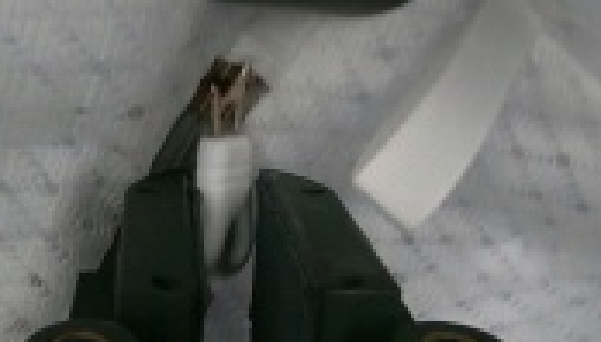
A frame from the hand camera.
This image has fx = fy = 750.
> Could you estimate how far point <509, 267> is from the camera in mm? Roughly is fine. Just the number.
134
> Let me know the depth of point <523, 295>. Give it in mm. Roughly is fine. Just the number.
135
> Report the depth value at point <571, 136>. Give it in mm. Roughly is fine. Just the number.
121
> What's the distance from my viewpoint to point <56, 150> in mm? Roughly is fine. Just the number.
105
> How long would a straight line from point <523, 295> to point <571, 136> be in mm? Roughly is fine. Just the number.
30
